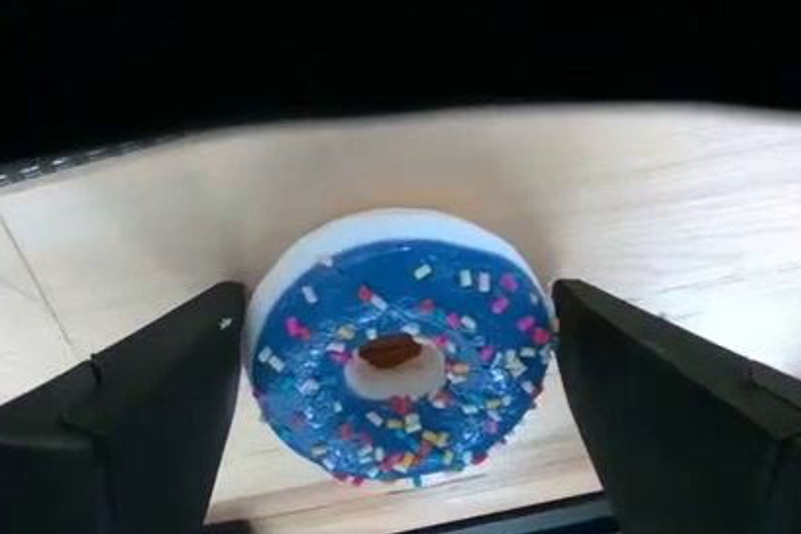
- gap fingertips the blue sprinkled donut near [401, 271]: 0.020m
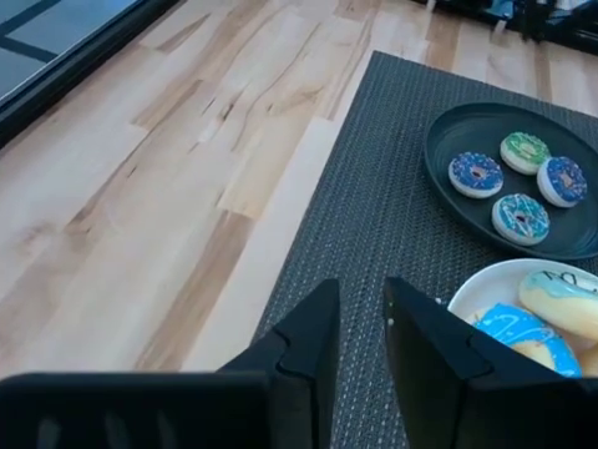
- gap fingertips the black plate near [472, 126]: 0.366m
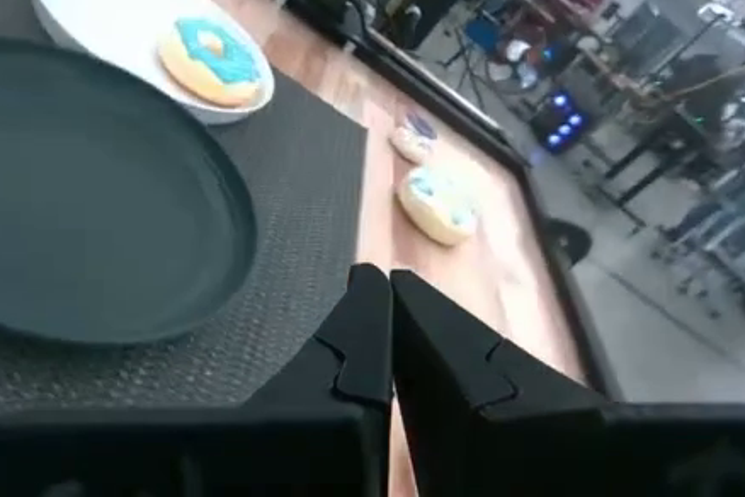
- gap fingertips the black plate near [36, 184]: 0.227m
